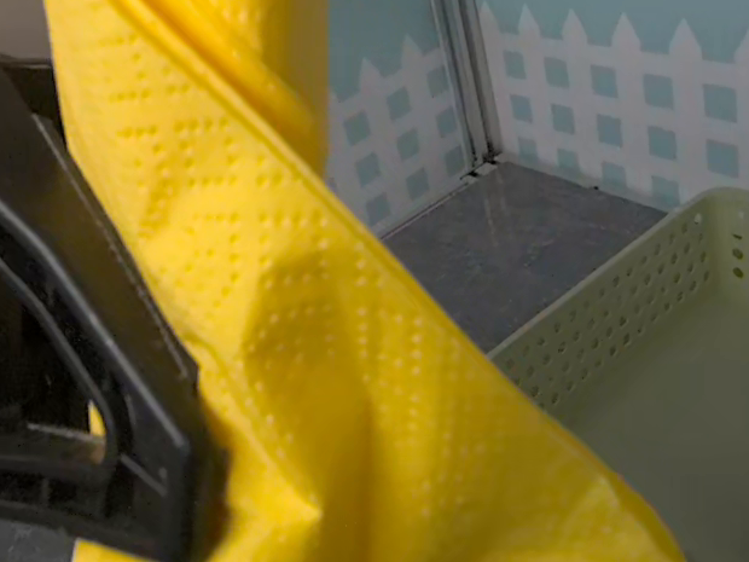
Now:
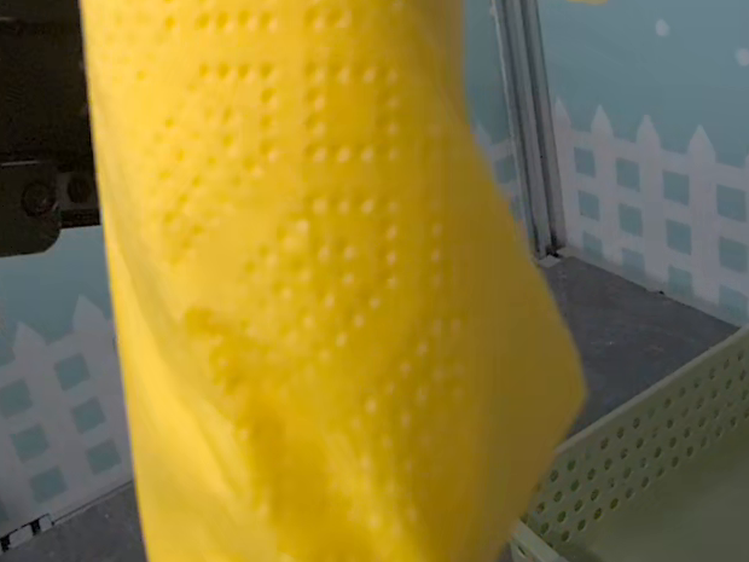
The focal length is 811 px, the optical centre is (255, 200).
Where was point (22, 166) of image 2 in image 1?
moved
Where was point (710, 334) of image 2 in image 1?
[642, 222]
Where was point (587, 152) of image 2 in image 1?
[516, 55]
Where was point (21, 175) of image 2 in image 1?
moved
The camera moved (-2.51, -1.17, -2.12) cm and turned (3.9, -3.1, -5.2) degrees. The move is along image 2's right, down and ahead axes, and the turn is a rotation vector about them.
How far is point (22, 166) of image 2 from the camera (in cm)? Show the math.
Match in image 1: it moved, so can't triangulate
Depth by eye ~ 18.3 cm
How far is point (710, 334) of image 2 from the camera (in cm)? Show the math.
Match in image 1: (642, 222)
Lens distortion: small, but non-square pixels can throw off triangulation
Depth by eye ~ 73.1 cm
